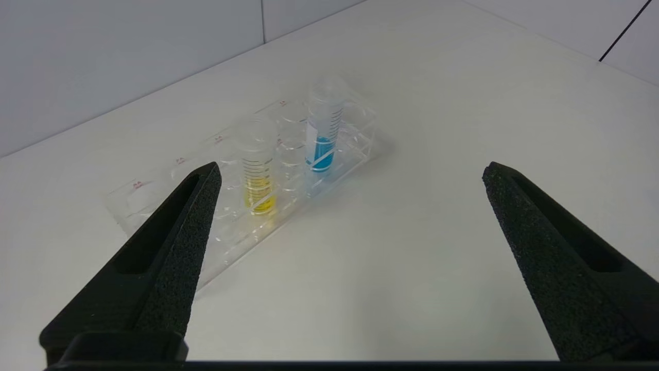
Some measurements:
Prompt: Estimate the camera's range to the yellow-liquid tube at pixel x=258, y=178.
A: 19cm
B: 28cm
C: 40cm
D: 13cm
Response: B

Prompt: camera to the spot at x=91, y=99 distance pls
A: 74cm
B: 38cm
Response: B

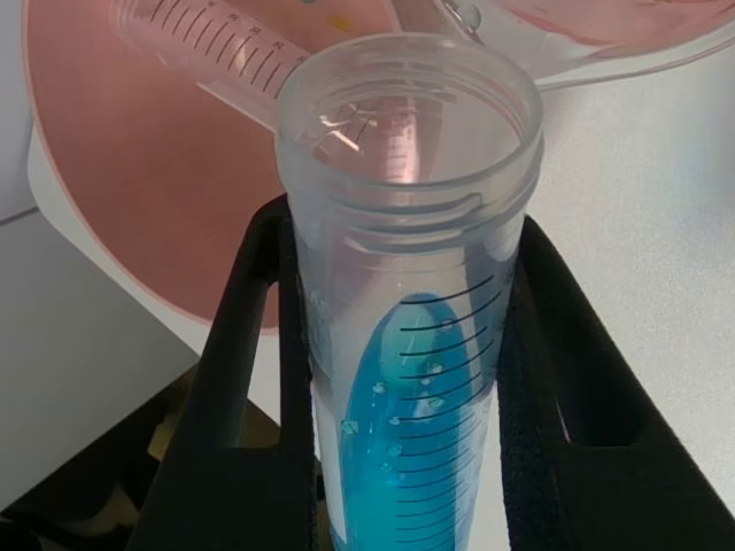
Prompt: Estimate the camera's range to the empty graduated tube at pixel x=207, y=45.
A: 39cm
B: 65cm
C: 108cm
D: 24cm
Response: D

Prompt: camera to the spot at x=141, y=115 distance pls
A: 10cm
B: 17cm
C: 46cm
D: 28cm
Response: D

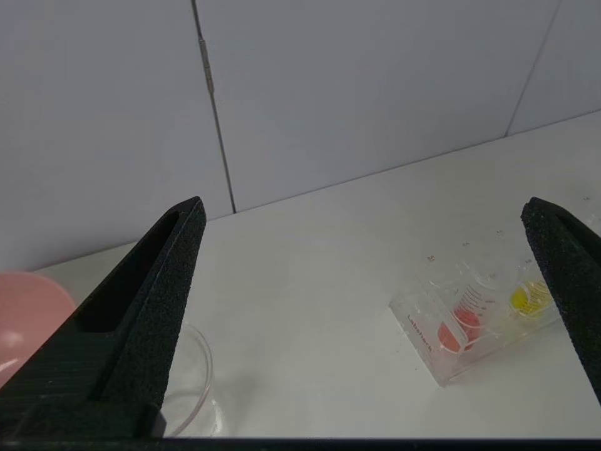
Prompt: Estimate the camera's range to the red tube at pixel x=466, y=320.
A: 16cm
B: 30cm
Response: B

Prompt: camera to the spot at x=330, y=190 distance pls
A: 50cm
B: 26cm
C: 98cm
Response: A

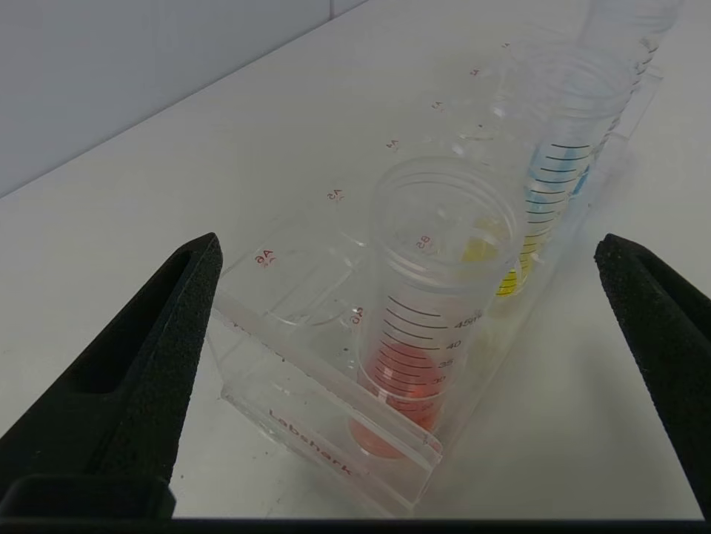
Prompt: Estimate the camera's range to the spot at x=459, y=184.
A: 11cm
B: 6cm
C: 18cm
Response: C

Prompt: camera to the spot at x=629, y=253 distance pls
A: 11cm
B: 6cm
Response: A

